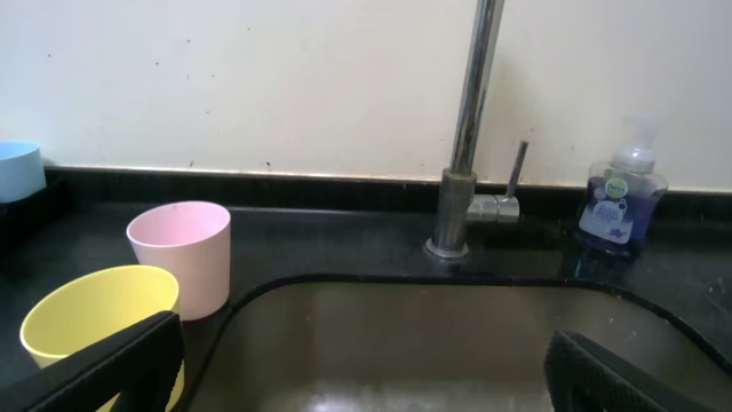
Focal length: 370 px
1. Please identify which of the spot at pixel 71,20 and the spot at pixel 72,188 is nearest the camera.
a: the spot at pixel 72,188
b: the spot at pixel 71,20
b
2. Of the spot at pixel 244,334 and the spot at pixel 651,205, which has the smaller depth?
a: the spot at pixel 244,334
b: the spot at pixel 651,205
a
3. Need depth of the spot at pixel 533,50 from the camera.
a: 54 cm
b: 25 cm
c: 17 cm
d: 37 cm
d
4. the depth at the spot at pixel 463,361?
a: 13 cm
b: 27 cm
b
